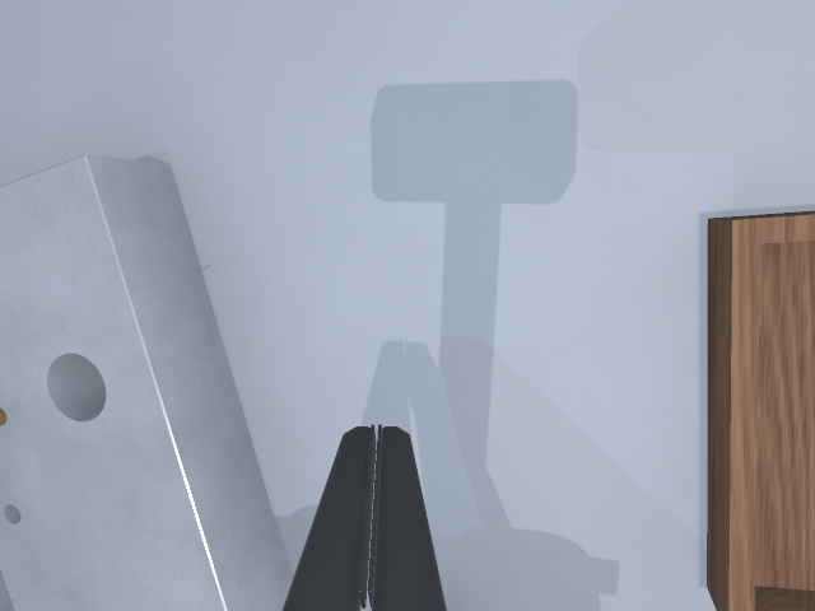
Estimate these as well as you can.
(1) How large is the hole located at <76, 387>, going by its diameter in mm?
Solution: ~22 millimeters
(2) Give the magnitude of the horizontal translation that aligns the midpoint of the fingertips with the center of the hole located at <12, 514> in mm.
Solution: ~147 millimeters
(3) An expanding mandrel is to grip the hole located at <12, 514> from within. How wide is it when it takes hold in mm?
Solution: ~7 millimeters
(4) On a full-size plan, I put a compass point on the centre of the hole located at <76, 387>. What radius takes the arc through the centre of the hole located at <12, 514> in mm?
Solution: ~57 millimeters
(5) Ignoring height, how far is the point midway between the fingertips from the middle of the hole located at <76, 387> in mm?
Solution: ~105 millimeters
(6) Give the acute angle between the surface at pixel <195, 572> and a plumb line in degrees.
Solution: ~90°
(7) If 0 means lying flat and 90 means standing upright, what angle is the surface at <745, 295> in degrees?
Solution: ~0°
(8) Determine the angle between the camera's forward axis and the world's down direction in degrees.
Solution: ~18°
